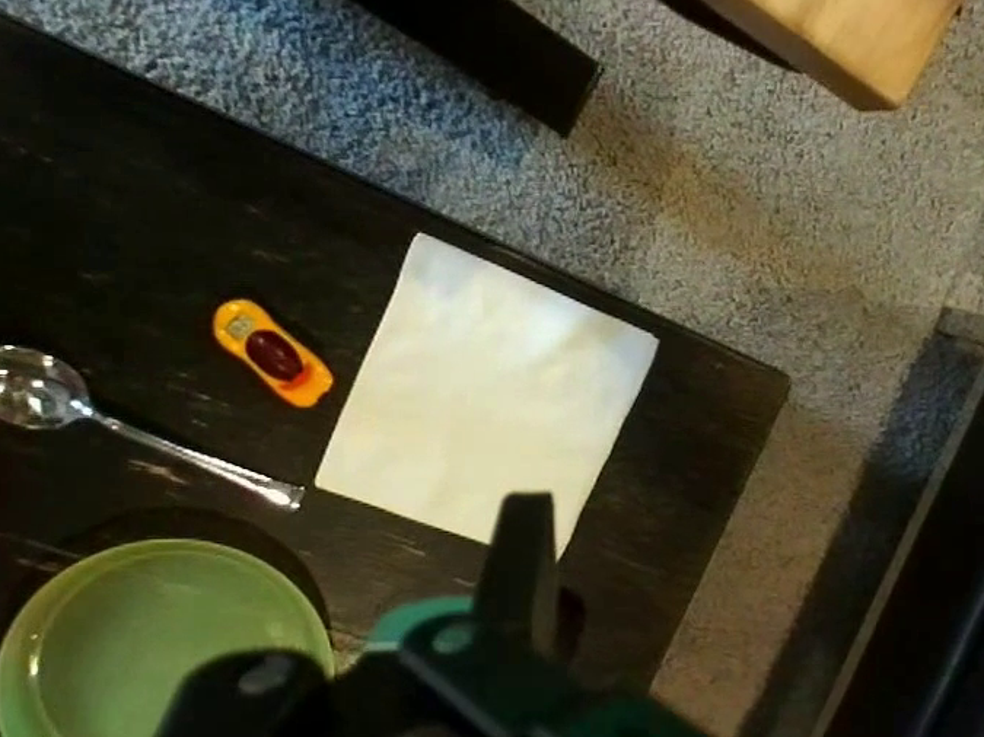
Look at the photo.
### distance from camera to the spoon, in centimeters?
58.5 cm

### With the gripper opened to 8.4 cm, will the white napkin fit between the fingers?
no

